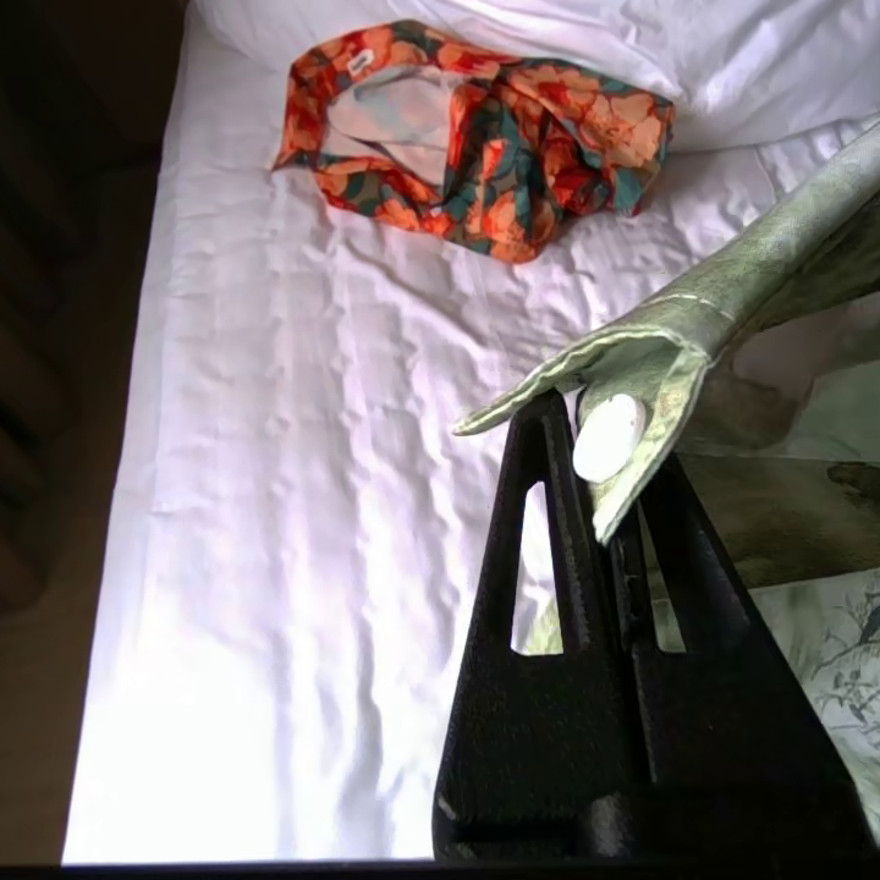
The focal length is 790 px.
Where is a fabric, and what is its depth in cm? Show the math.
Location: (511, 144)
Opposite edges: (443, 238), (494, 53)
Span in the image = sqrt((494 - 443)^2 + (238 - 53)^2) = 192 px
True span ≈ 20.0 cm
Distance = focal length * true span / span in the image = 790 * 20.0 / 192 = 82.3 cm
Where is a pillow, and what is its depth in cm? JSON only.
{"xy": [771, 69], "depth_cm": 82.8}
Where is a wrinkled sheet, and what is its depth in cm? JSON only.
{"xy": [331, 328], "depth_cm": 78.8}
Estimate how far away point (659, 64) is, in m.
0.82
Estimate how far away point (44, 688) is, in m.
1.21
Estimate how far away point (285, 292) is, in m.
0.82
